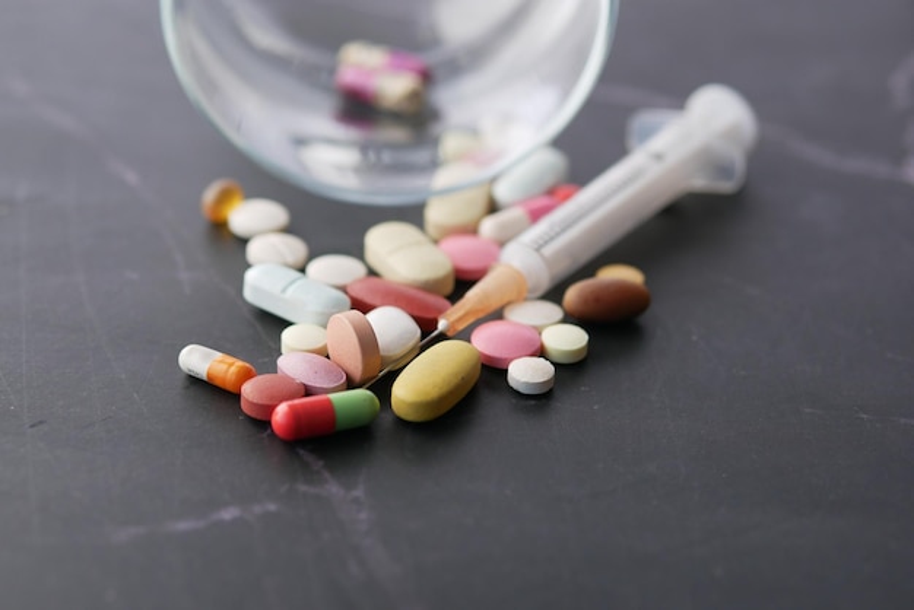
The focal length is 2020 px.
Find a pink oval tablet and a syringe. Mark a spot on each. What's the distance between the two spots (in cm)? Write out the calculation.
Pink oval tablet: pixel (397, 298), depth ≈ 37.1 cm
Syringe: pixel (621, 199), depth ≈ 40.3 cm
Gap in the image plane ≈ 4.8 cm
Depth gap = 40.3 - 37.1 = 3.2 cm
Straight-line distance = √(gap in the image plane² + depth gap²) = √(4.8² + 3.2²) = 5.8 cm
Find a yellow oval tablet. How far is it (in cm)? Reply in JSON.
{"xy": [435, 381], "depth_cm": 34.5}
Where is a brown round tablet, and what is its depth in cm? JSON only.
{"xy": [606, 299], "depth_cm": 37.1}
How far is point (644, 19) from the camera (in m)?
0.512
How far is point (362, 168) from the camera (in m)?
0.409
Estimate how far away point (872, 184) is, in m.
0.431
